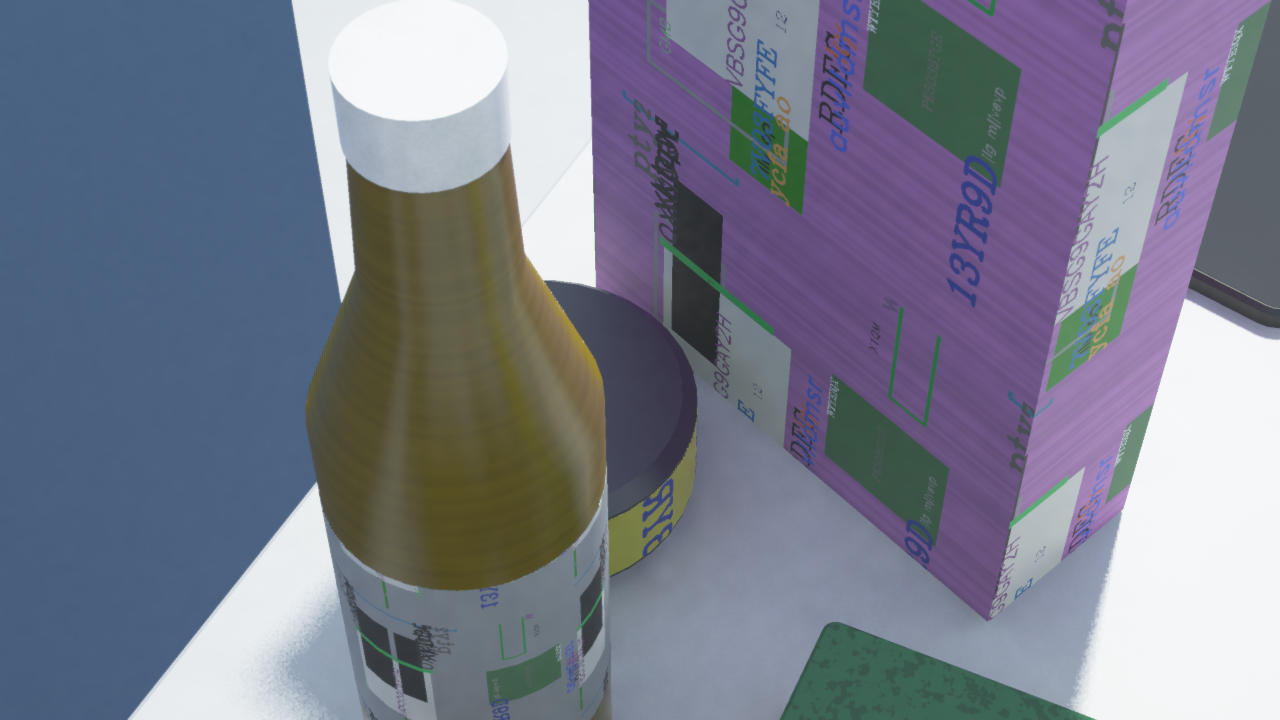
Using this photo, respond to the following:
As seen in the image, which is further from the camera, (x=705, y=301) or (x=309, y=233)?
(x=309, y=233)

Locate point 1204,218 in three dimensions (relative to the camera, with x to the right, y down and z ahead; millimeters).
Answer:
(129, -32, 499)

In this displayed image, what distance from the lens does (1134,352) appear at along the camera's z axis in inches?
20.50

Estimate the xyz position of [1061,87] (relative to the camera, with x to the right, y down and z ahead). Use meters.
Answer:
(0.083, -0.054, 0.431)

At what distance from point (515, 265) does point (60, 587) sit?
30.05 inches

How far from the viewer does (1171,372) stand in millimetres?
621

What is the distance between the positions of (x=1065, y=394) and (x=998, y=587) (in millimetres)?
71

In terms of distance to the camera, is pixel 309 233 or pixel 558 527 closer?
pixel 558 527

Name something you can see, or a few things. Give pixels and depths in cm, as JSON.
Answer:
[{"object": "bottle", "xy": [455, 400], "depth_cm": 40.5}]

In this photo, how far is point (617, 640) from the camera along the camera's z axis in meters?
0.564

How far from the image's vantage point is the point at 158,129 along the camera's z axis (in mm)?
1022

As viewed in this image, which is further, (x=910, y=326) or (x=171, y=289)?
(x=171, y=289)

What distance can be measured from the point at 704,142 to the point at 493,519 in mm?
160

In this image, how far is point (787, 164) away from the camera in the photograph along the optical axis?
523 mm

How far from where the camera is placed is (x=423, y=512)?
1.372ft

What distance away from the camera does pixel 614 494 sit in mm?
551

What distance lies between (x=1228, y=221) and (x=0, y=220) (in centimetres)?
53.5

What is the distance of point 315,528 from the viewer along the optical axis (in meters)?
0.587
